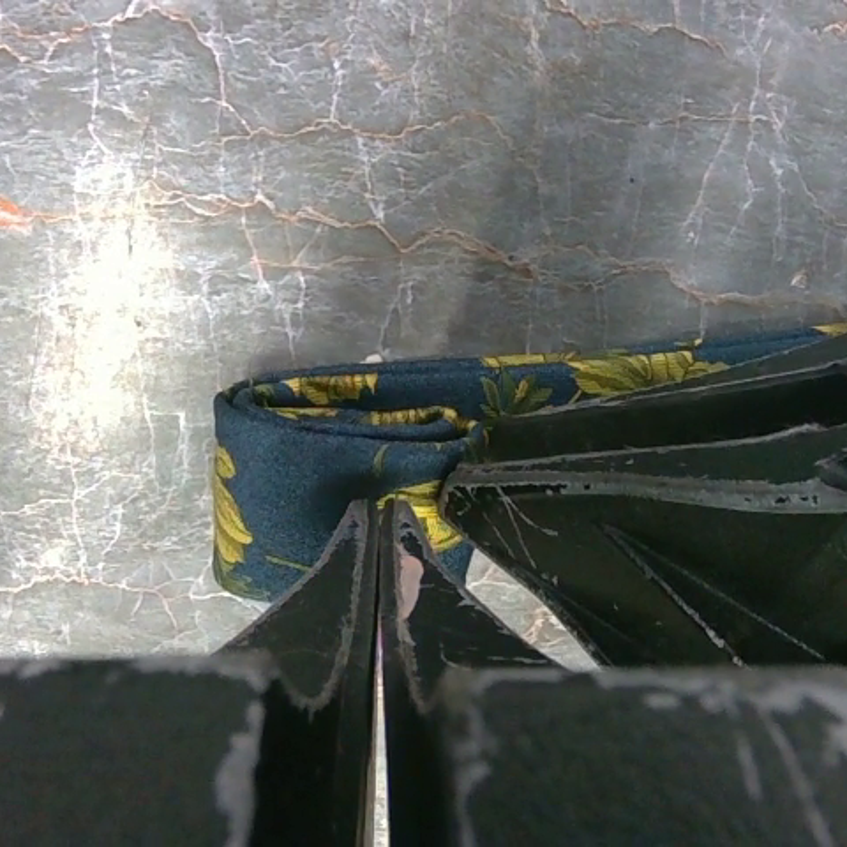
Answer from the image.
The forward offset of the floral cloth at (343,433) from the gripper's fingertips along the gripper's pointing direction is 1.2 cm.
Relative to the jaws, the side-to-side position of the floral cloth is 0.7 cm to the left.
